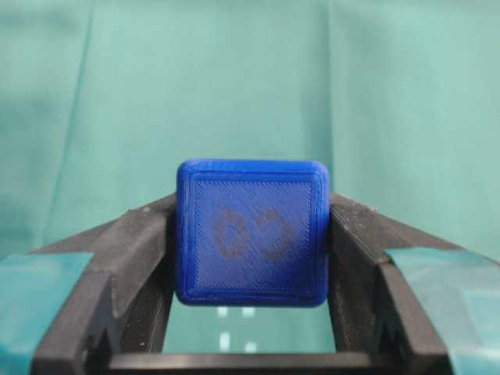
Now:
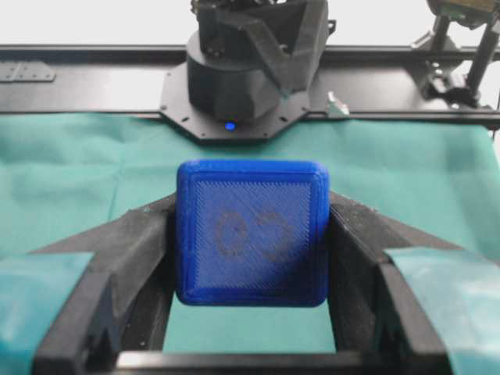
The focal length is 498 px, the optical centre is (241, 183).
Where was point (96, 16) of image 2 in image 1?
out of view
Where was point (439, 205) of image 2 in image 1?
[461, 59]
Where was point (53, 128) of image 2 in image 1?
out of view
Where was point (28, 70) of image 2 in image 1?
out of view
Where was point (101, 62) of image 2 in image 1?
out of view
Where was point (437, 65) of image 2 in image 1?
out of view
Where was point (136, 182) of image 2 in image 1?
[116, 14]
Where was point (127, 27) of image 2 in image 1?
out of view
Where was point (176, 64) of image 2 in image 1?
out of view
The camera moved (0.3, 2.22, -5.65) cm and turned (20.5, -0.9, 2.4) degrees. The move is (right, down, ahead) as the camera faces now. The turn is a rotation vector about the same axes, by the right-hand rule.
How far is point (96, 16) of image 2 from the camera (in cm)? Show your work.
Match in image 1: out of view, so can't triangulate
Depth: about 85.6 cm
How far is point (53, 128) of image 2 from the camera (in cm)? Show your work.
Match in image 1: out of view, so can't triangulate
Depth: about 63.1 cm
